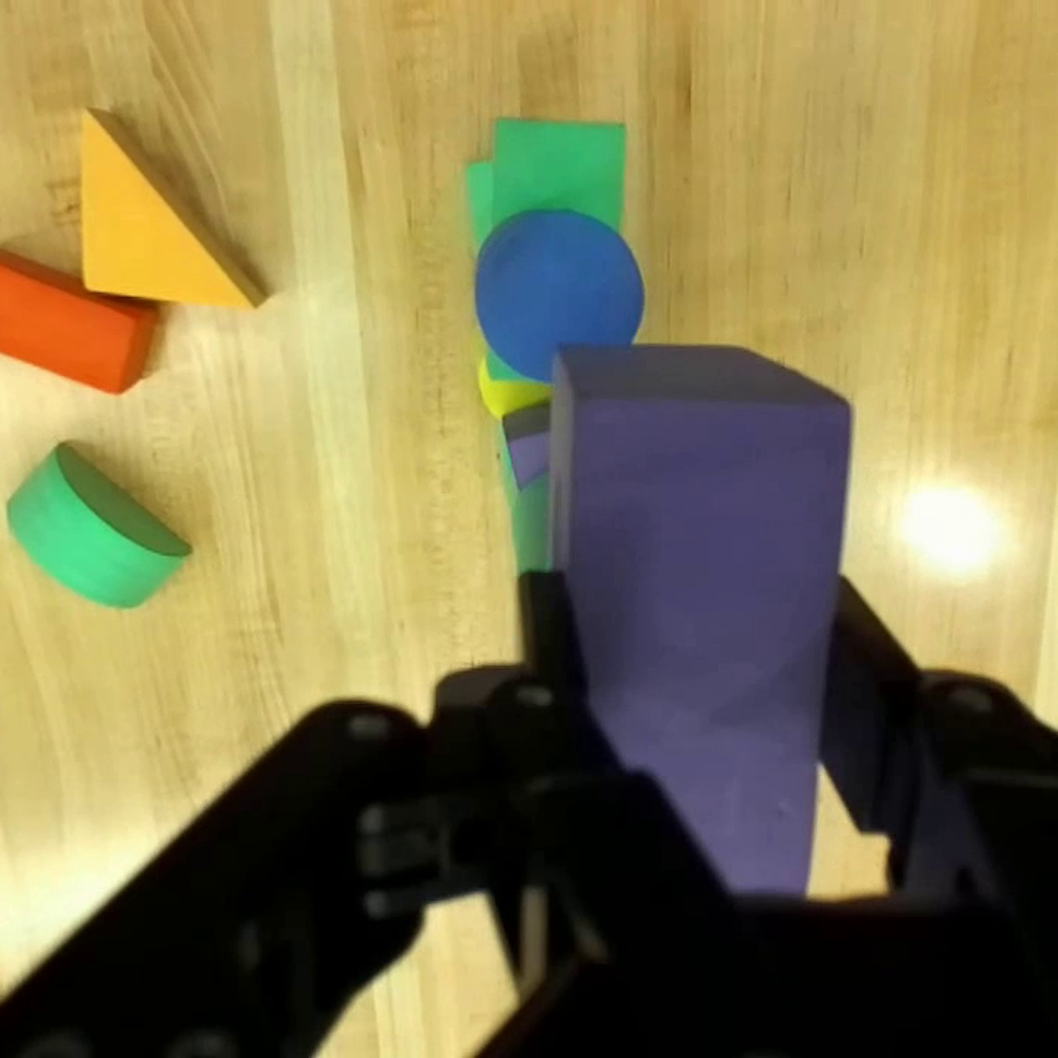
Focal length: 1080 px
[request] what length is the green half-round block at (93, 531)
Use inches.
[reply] Looks like 3.0 inches.
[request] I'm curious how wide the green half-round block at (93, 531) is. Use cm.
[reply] It measures about 5.1 centimetres.
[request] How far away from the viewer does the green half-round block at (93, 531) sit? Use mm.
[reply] It's about 484 millimetres away.
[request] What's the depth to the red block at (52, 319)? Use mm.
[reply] Depth: 458 millimetres.
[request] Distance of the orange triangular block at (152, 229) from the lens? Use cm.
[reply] I'd say 45.2 centimetres.
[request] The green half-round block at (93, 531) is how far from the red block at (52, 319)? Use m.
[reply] About 0.094 metres, straight-line.
